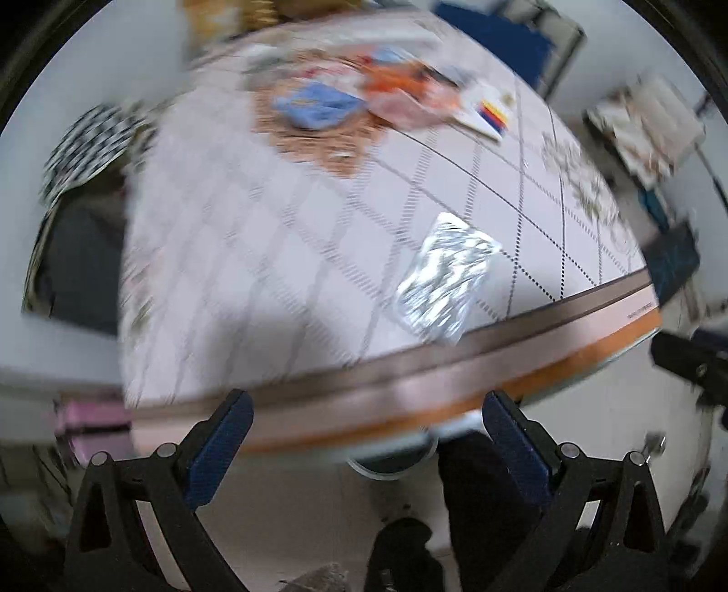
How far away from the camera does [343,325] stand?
0.793ft

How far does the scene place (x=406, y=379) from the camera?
0.741 ft

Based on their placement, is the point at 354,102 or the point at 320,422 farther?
the point at 354,102

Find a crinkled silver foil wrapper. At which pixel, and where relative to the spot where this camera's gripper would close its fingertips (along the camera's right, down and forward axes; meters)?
(447,279), offset (0.072, -0.062, 0.114)

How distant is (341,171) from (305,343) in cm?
19.0

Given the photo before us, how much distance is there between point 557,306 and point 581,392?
0.971 meters

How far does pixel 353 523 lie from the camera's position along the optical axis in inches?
31.04

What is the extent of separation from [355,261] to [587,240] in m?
0.268

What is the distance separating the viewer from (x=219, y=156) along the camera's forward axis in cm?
31.3

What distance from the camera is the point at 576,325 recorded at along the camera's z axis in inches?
8.75

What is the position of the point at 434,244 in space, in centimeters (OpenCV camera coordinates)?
(6.3, -6.1, 25.4)

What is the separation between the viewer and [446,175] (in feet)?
0.896

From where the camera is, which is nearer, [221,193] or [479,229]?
[479,229]

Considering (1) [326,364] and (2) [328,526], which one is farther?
(2) [328,526]

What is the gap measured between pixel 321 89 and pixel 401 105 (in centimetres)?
12.3

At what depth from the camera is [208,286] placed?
262 mm

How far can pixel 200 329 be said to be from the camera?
0.252m

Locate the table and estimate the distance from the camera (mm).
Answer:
(282, 273), 259 mm

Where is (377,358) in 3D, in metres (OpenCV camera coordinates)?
(0.008, 0.041, 0.233)
